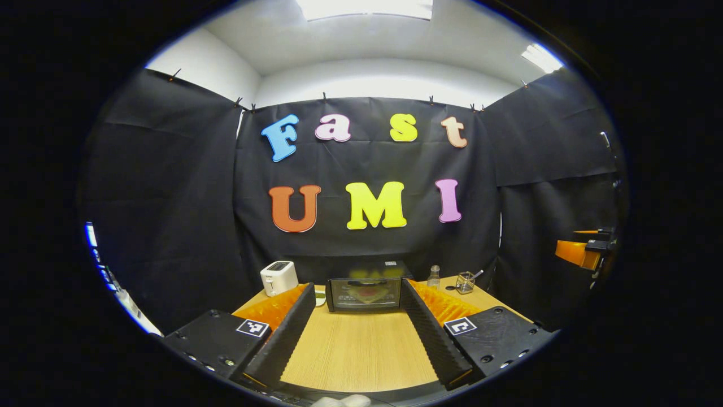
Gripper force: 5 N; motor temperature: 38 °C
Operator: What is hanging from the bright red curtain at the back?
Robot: The curtain at the back is black, not red, and colourful letters are on it.
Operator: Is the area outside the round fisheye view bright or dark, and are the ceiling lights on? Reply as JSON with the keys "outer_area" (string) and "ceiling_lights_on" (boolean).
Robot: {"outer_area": "dark", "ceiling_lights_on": true}
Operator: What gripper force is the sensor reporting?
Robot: 5 N
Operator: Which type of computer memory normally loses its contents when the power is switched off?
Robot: RAM
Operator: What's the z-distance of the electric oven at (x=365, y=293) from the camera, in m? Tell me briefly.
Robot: The depth is 0.62 m.
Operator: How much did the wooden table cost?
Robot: Can't tell from a photo
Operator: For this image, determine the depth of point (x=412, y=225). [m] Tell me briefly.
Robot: Point (x=412, y=225) sits about 1.03 m away.
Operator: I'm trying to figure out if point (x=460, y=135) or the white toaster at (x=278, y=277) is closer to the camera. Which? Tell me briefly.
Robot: Looks like the white toaster at (x=278, y=277).
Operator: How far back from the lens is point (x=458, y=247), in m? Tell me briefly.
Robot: About 1.01 m.
